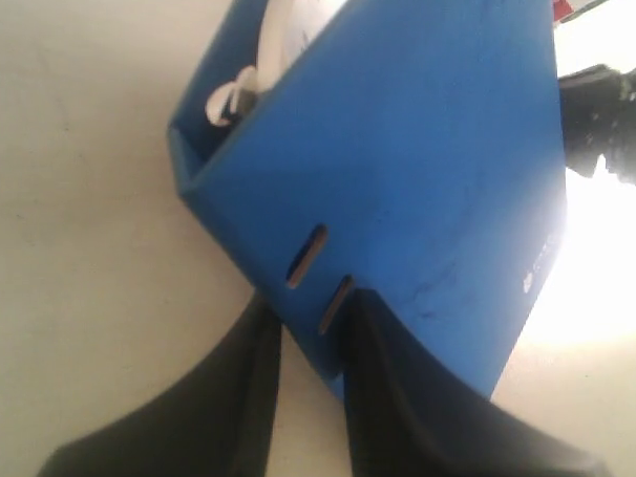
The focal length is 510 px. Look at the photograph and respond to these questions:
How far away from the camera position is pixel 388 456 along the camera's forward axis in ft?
0.187

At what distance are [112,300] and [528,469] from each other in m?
0.147

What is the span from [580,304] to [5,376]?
0.397 m

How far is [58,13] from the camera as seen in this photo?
197 millimetres

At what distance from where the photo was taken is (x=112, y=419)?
159 mm

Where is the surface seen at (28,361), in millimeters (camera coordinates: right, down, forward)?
(-82, 35, 150)

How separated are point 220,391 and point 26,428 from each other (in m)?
0.099

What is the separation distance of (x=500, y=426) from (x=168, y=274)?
0.143 metres

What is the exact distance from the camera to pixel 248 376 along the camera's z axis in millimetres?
82

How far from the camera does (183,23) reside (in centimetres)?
23.8

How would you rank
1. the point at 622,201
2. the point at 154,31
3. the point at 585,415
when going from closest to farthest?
the point at 154,31, the point at 585,415, the point at 622,201

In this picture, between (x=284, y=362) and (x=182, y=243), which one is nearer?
(x=284, y=362)

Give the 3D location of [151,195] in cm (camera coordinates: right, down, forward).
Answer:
(-6.3, -1.6, 19.5)

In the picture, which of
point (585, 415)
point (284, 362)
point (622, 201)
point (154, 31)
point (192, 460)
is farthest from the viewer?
point (622, 201)

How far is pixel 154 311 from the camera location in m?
0.180

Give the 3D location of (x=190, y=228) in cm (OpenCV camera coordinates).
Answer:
(-4.9, -0.4, 20.1)

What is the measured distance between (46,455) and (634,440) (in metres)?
0.398

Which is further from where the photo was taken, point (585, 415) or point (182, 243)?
point (585, 415)

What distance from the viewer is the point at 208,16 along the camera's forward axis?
0.249 metres

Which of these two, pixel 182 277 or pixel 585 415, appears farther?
pixel 585 415

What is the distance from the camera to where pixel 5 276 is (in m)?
0.154

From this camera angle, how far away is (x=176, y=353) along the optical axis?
180 mm

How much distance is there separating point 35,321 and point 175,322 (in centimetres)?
4.4
